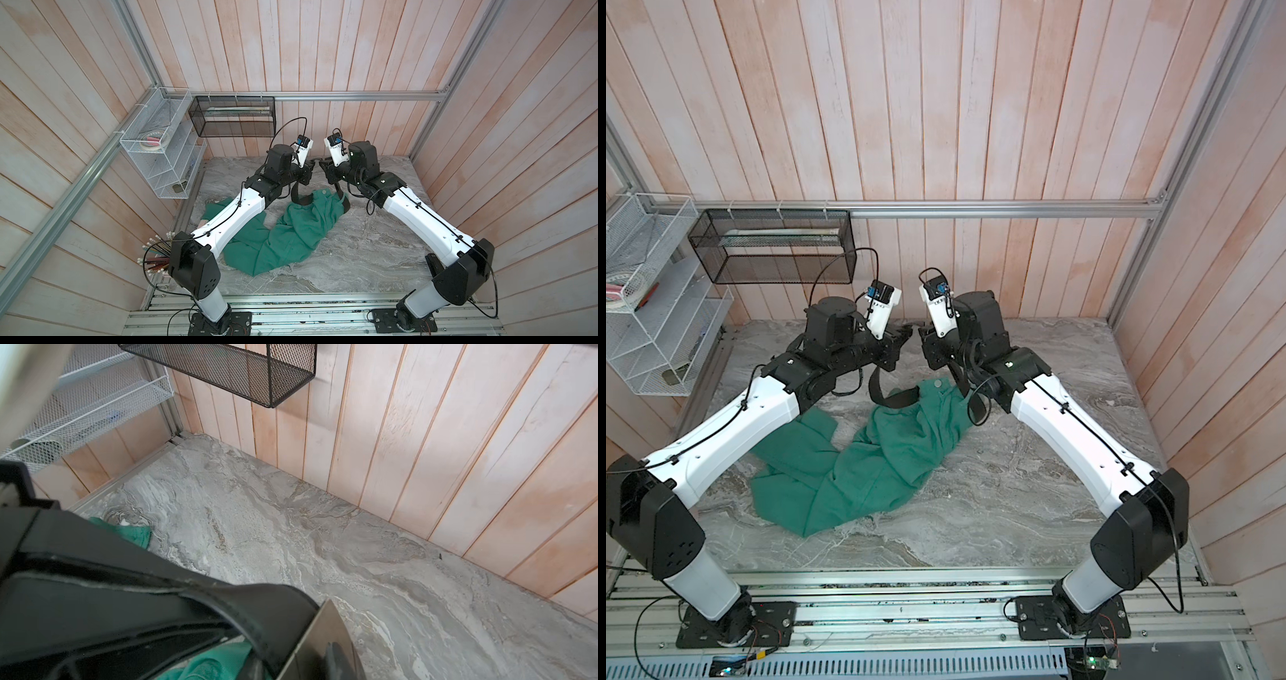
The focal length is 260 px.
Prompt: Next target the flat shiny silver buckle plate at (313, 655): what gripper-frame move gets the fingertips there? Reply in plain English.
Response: Roughly 0.5 centimetres to the right, 0.5 centimetres up and 0.2 centimetres back.

